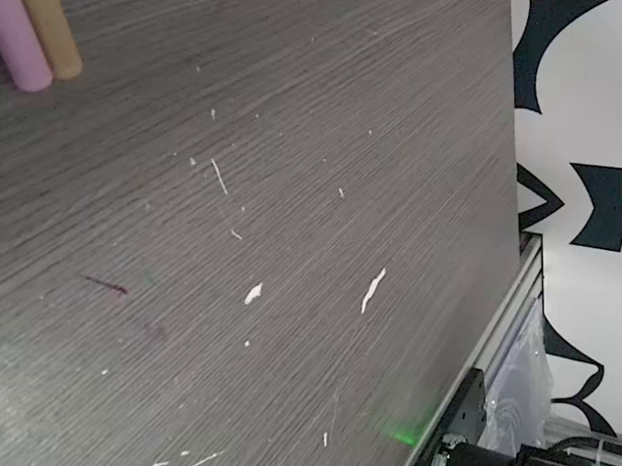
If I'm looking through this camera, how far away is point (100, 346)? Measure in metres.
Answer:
0.242 m
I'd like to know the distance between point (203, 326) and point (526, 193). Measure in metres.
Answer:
0.506 m
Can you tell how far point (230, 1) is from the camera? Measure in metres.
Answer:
0.272 m
